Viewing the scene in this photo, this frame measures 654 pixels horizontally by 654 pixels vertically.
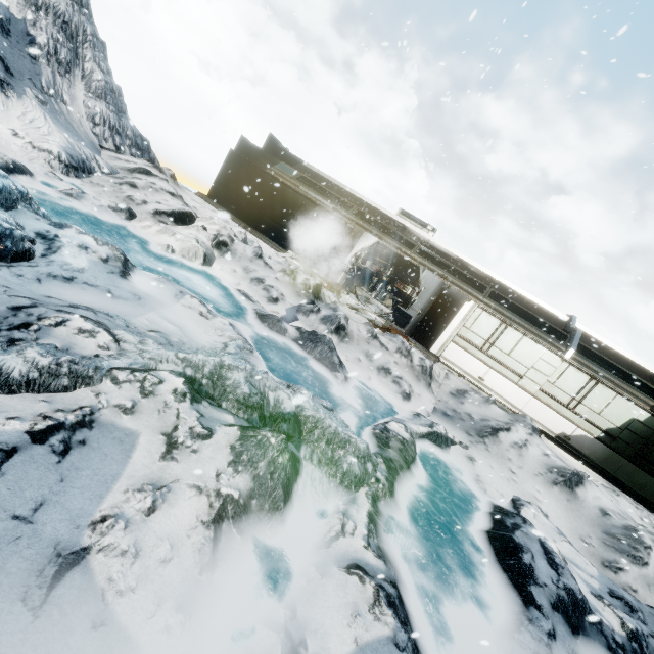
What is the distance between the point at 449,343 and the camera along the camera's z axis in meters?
13.8

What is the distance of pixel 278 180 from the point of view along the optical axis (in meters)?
16.0

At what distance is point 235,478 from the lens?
10.9ft

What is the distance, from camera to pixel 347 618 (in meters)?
2.94

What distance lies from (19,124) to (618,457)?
2274cm

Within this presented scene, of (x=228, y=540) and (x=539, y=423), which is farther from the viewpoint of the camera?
(x=539, y=423)

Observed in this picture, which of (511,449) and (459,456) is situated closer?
(459,456)

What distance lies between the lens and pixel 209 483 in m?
3.14

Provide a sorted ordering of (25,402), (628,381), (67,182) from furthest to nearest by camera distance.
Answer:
(628,381), (67,182), (25,402)

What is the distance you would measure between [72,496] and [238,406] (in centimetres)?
202

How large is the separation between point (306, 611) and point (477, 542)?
12.8 feet

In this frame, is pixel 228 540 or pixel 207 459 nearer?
pixel 228 540

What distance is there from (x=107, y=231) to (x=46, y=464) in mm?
7797

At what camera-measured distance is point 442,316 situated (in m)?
13.8

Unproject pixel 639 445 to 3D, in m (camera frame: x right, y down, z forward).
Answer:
(11.08, 4.19, 11.61)

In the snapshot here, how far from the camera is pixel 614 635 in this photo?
4.93 m

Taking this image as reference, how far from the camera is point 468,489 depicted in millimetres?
7148

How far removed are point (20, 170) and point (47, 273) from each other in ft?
17.3

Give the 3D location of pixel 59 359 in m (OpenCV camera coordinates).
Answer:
(-2.60, 0.31, 3.19)

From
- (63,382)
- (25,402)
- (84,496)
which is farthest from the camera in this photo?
(63,382)

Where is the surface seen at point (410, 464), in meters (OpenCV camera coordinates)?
(1.59, 2.62, 6.23)

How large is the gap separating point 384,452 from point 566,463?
333 inches

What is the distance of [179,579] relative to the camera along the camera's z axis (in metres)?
2.54
